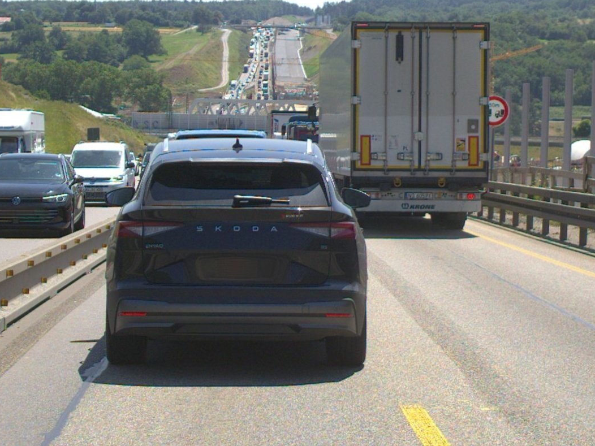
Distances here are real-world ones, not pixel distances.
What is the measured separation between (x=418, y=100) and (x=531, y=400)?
957 inches

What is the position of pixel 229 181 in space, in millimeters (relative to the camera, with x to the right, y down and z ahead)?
(-444, -272, 12670)

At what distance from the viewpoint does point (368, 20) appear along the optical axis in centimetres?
3601

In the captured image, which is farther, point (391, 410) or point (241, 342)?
point (241, 342)

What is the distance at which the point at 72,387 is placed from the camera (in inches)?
494

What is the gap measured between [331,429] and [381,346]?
4.48 meters

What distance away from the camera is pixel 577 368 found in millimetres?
13996

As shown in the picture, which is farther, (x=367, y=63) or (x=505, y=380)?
(x=367, y=63)

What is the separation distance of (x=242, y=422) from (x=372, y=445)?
1.08m

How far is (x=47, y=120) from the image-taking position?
58.3 meters

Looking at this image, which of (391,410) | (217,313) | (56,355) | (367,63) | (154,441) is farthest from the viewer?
(367,63)

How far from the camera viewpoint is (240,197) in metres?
12.6

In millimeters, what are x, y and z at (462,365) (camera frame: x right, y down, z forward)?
(1189, 1019, 13990)

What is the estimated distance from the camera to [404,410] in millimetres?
11364

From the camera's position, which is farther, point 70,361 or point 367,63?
point 367,63

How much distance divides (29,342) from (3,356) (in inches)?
37.3

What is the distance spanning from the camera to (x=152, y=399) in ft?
39.2

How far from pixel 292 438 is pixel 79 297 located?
376 inches

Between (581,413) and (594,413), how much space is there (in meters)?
0.08

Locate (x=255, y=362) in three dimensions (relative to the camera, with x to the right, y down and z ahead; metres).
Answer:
(-0.28, 0.93, 12.94)

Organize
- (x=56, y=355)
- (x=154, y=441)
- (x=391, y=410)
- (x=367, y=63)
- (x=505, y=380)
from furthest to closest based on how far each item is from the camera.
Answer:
(x=367, y=63) > (x=56, y=355) > (x=505, y=380) > (x=391, y=410) > (x=154, y=441)

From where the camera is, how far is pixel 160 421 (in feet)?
35.7

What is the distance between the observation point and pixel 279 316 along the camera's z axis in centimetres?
1238
